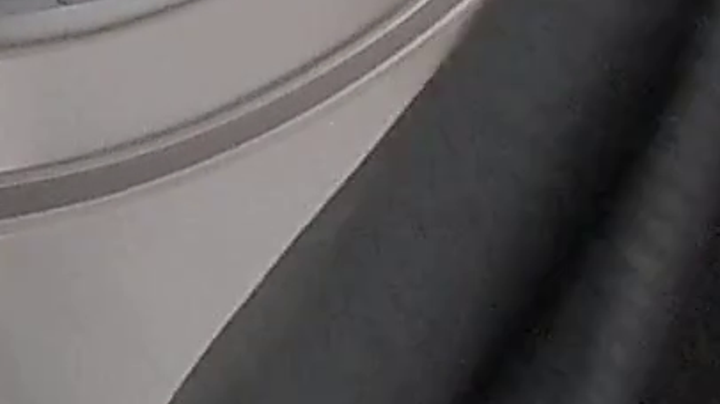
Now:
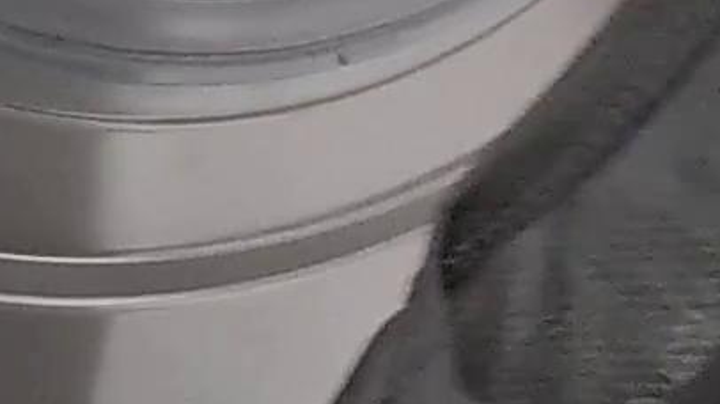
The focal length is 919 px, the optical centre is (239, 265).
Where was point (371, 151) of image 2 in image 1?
[110, 98]
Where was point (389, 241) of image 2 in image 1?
[126, 191]
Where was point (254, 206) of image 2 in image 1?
out of view
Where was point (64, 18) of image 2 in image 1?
out of view
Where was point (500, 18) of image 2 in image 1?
out of view
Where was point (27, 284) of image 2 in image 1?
out of view
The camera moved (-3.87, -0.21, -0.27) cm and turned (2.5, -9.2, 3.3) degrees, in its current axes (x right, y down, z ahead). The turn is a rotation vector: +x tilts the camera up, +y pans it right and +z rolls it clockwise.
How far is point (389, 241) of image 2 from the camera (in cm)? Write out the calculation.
In image 1: (126, 191)
Lens distortion: small
Without the rotation = (126, 191) rotated by (-2.5, 9.2, -3.3) degrees = (271, 234)
Disparity in x = 271 - 389 = -118 px
Pixels from centre = 271 - 239 = 32 px
Depth = (focal length · move right - pixels from centre · move ahead) / disparity = (919 · (-3.87) - 32 · (-0.27)) / (-118) = (-3556.53 - (-8.64)) / (-118) = -3547.89 / (-118) = 30.1 cm
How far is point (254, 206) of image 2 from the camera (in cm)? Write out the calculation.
In image 1: out of view, so can't triangulate
Depth ≈ 28.1 cm
